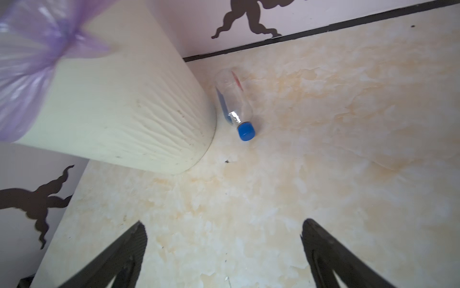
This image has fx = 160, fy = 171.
[request] The pale lilac bag liner's position minus the fingertip position, in camera axes x right, y down, z forward, units of cm: what is it?
[reply] (-13.6, -12.2, 2.7)
